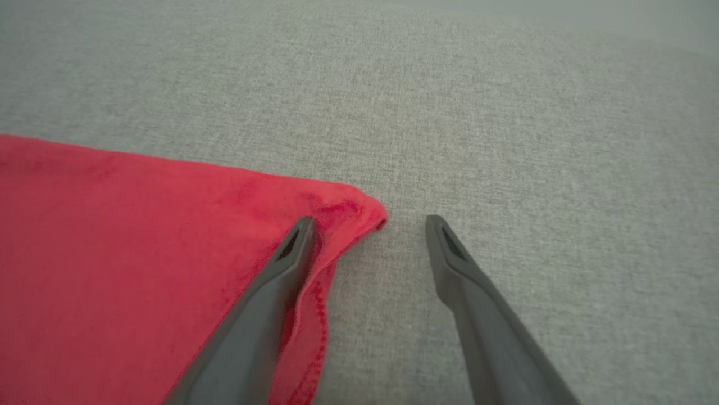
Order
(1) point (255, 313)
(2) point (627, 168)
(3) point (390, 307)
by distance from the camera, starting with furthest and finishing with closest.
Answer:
(2) point (627, 168) > (3) point (390, 307) > (1) point (255, 313)

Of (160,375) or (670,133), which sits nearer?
(160,375)

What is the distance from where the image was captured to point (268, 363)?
0.066 metres

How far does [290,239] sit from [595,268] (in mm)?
115

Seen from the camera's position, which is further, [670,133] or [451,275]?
[670,133]

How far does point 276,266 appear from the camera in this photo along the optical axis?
8.1cm

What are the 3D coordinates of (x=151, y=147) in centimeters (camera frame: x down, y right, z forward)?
(-2.4, -9.1, 11.9)

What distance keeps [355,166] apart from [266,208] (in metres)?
0.040

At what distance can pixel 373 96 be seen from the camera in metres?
0.141

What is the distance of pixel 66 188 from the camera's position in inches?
4.19

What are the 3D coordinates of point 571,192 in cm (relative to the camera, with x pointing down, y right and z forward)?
(-0.4, 9.3, 12.0)

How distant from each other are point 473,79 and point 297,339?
15.3 centimetres

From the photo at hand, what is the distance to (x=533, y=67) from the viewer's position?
0.530ft

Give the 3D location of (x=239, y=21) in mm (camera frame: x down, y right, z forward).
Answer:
(-115, -77, 173)

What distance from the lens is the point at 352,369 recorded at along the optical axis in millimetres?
85

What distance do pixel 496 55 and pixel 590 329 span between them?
0.496 ft

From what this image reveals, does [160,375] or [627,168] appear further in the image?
[627,168]

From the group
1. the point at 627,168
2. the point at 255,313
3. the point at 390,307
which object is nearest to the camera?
the point at 255,313

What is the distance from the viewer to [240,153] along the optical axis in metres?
0.119

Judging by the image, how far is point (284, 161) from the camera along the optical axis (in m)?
0.118

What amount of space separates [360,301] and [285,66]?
127 mm

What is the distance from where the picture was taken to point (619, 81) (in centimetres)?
16.2

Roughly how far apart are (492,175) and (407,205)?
4.2cm
